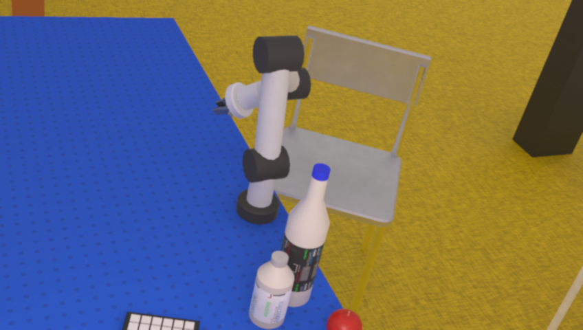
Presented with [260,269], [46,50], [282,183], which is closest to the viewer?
[260,269]

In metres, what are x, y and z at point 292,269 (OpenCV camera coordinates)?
(0.002, 0.193, 1.260)

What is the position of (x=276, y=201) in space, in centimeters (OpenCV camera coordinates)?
(-3.4, 8.0, 151.7)

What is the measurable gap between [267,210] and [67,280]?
437 millimetres

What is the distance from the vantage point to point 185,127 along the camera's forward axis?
5.782ft

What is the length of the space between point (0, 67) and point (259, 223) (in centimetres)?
88.6

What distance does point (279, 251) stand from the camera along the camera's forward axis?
1209 mm

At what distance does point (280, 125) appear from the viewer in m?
1.397

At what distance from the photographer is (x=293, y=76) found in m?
1.439

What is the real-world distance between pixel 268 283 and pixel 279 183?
988 mm

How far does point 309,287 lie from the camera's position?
129.6cm

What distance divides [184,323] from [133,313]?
0.299 ft

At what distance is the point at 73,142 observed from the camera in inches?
63.76

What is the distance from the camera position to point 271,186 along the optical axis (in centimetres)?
146.5

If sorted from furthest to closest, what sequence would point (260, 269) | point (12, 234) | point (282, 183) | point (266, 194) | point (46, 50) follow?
point (282, 183) → point (46, 50) → point (266, 194) → point (12, 234) → point (260, 269)

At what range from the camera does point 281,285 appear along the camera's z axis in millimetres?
1199

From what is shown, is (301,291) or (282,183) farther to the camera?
(282,183)

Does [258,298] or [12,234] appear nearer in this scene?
[258,298]

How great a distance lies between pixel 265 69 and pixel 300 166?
3.228 feet

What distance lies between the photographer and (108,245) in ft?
4.450

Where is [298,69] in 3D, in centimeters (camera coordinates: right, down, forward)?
(1.3, -19.0, 135.1)

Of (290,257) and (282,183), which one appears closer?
(290,257)

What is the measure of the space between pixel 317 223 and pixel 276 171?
25.5cm
